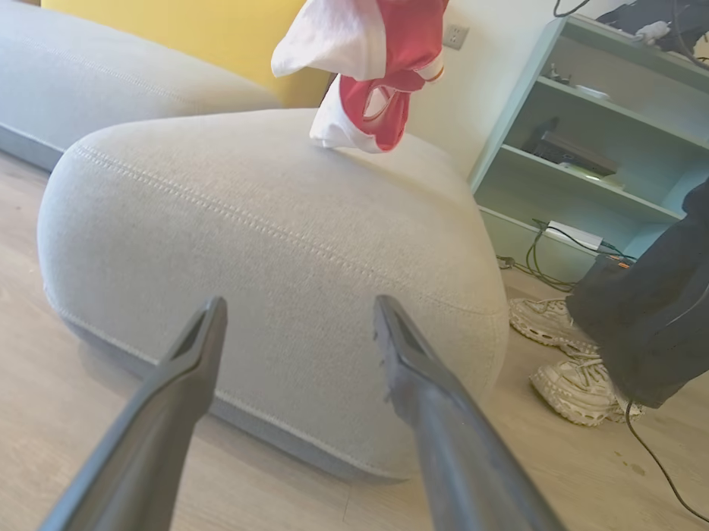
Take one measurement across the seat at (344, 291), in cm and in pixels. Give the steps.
Physical size ≈ 52.5 cm
Edge pixels: (66, 152), (500, 369)
Size in pixels = √((500 - 66)² + (369 - 152)²) = 485 px
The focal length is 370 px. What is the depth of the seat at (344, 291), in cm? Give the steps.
Distance = focal length × physical size / size in pixels = 370 × 52.5 / 485 = 40.1 cm
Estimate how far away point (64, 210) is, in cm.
41.5
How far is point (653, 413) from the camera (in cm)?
91.9
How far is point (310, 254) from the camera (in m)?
0.367
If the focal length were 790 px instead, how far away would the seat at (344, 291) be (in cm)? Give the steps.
Distance = focal length × physical size / size in pixels = 790 × 52.5 / 485 = 85.5 cm
